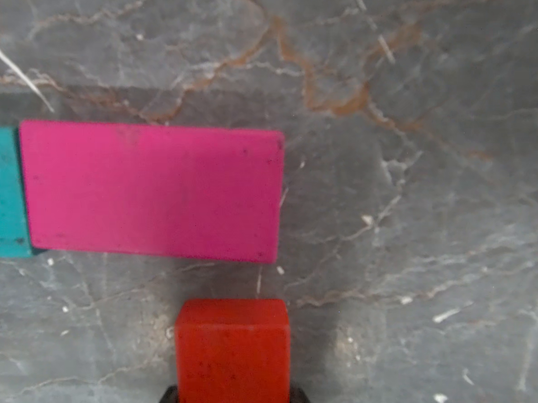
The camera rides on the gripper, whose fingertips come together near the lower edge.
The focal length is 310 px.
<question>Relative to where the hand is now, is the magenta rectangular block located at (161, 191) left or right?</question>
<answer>Left.</answer>
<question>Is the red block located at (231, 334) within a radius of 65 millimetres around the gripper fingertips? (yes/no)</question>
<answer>Yes.</answer>
